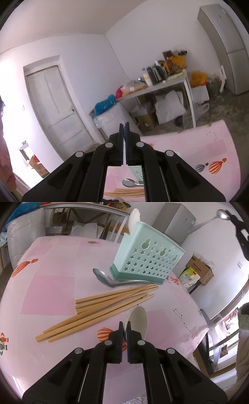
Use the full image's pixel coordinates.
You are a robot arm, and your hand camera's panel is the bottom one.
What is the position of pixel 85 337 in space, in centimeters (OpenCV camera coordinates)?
(-5.4, 4.9, 11.6)

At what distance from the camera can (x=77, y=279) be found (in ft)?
0.582

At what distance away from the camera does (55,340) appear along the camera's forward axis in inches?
3.62

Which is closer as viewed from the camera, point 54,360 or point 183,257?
point 54,360

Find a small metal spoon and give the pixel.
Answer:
(218, 216)

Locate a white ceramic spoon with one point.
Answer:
(138, 321)

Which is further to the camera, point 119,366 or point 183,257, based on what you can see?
point 183,257

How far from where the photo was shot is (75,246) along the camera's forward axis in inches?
10.52

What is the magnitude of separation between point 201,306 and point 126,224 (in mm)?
2381

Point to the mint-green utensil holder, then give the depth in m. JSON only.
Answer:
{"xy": [147, 259], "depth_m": 0.208}

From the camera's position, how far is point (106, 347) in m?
0.071

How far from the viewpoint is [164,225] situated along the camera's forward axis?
1421mm

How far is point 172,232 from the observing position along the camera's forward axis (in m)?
1.451

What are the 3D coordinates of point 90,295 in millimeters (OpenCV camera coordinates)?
(-63, -10, 165)

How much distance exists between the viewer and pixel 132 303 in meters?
0.195

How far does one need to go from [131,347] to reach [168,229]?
2.187 metres

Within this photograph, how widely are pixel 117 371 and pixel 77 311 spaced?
0.104m

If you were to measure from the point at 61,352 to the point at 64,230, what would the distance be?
146.2cm

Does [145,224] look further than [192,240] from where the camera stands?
No

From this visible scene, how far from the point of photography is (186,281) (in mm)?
1291

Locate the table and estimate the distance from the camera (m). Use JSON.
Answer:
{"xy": [46, 267], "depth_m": 0.158}

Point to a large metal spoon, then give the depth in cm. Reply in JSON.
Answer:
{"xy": [107, 278], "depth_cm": 18.3}
